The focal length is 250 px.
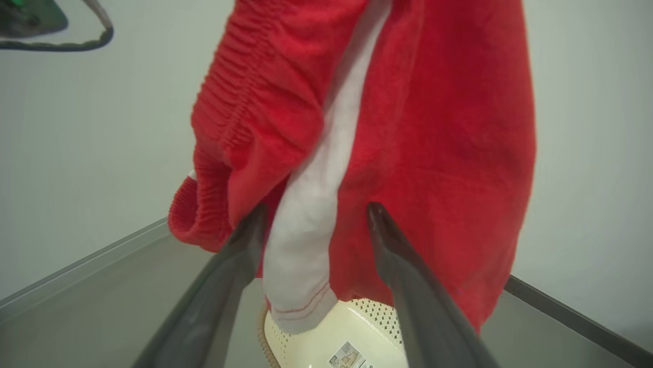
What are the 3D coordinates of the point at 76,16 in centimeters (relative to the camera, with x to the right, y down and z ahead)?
(-46.3, -34.7, 42.0)

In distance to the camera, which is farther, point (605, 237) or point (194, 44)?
point (194, 44)

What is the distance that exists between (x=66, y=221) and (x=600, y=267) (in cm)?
104.0

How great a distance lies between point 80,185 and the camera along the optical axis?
52.7 centimetres

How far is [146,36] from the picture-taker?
52.8 cm

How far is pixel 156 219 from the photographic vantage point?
704mm

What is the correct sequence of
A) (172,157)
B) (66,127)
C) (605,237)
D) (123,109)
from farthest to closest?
(172,157) → (123,109) → (66,127) → (605,237)

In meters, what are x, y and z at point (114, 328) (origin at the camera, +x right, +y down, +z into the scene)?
(-0.417, 0.241, 0.466)

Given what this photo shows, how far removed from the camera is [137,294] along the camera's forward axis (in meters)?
0.54

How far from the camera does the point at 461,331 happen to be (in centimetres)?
5.7

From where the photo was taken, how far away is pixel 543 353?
456 millimetres

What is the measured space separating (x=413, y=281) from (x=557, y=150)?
0.48 m

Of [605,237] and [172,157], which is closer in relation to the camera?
[605,237]

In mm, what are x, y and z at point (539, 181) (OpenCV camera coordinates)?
(370, -41, 426)

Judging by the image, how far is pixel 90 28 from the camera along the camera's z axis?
0.44 metres

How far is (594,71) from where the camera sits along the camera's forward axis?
1.036 ft

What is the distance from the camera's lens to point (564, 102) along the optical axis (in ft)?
1.17

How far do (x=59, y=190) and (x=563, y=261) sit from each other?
998 millimetres

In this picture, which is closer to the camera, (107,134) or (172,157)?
(107,134)

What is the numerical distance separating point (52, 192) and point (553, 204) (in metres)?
0.95

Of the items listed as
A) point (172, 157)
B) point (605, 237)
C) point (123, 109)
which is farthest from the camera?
point (172, 157)

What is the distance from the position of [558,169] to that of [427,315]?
1.624 ft
